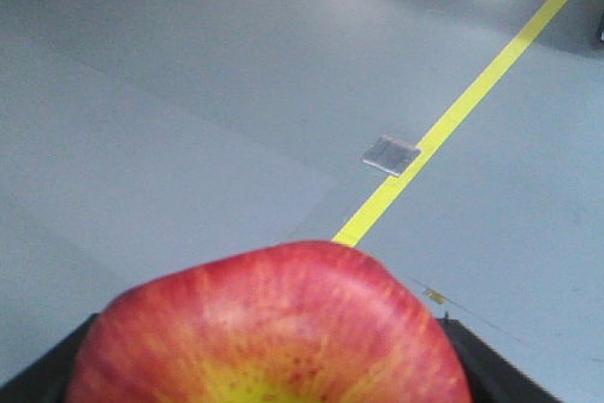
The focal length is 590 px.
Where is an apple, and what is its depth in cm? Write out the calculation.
Position in the image: (277, 380)
Opposite edges: (70, 380), (465, 380)
Size in pixels = 465 − 70 = 395 px
Physical size ≈ 6.0 cm
Depth = focal length × physical size ÷ size in pixels = 590 × 6.0 ÷ 395 = 9.0 cm
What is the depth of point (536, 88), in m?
1.712
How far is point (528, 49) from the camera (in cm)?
184.1
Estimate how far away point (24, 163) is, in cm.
175.1
